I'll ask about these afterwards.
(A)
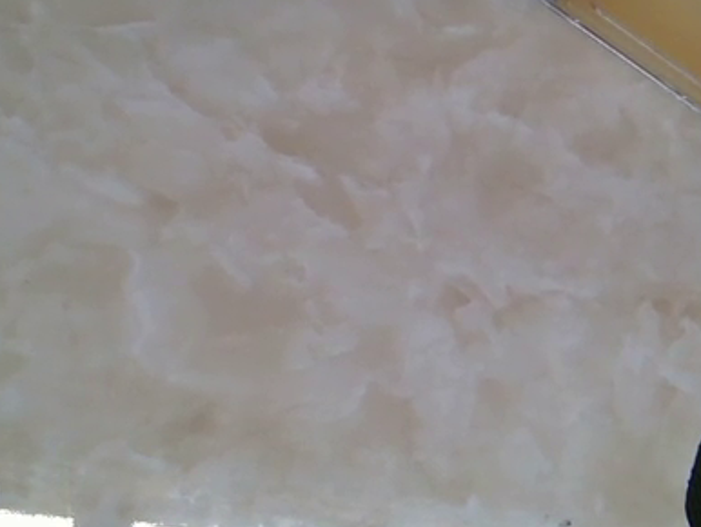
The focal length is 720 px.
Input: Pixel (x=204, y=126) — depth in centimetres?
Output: 26.3
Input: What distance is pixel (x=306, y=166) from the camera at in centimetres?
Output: 27.4
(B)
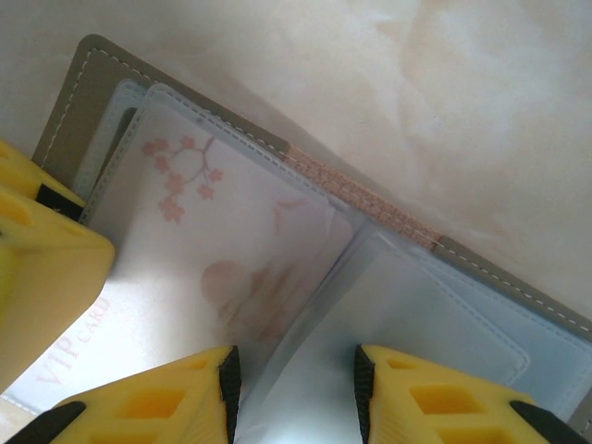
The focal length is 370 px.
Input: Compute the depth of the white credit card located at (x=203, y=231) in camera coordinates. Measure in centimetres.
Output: 9.2
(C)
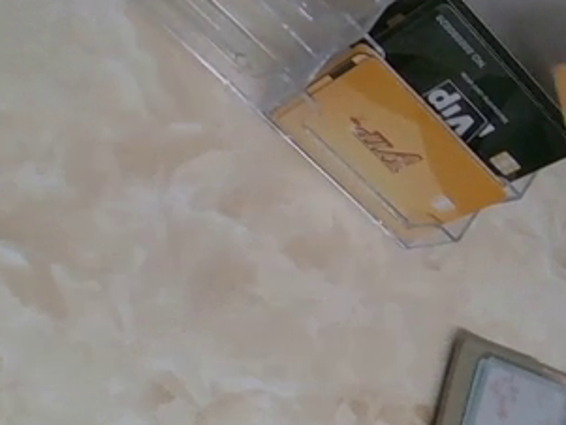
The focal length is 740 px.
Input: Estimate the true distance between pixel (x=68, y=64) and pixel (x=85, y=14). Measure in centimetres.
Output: 2.1
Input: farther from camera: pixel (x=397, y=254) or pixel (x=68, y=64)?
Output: pixel (x=397, y=254)
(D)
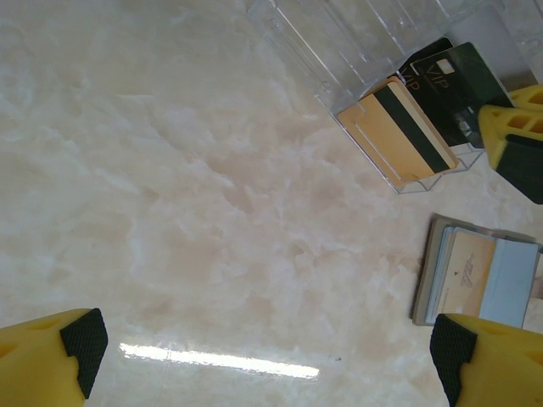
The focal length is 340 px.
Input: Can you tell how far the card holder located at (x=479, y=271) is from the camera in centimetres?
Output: 33.2
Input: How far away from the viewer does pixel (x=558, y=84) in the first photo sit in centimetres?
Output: 29.5
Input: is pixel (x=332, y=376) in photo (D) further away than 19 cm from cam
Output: yes
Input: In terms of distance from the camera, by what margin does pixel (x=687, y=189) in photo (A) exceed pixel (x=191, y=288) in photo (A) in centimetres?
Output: 4.6
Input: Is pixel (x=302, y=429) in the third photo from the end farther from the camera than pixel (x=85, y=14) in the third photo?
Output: no
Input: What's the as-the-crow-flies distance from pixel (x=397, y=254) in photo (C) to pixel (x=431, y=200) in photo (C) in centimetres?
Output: 3.4
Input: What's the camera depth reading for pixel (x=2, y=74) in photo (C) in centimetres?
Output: 26.7
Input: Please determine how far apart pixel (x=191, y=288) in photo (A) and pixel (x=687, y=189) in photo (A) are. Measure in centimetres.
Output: 21.7
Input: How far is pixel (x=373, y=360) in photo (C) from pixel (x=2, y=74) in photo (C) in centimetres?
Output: 20.2
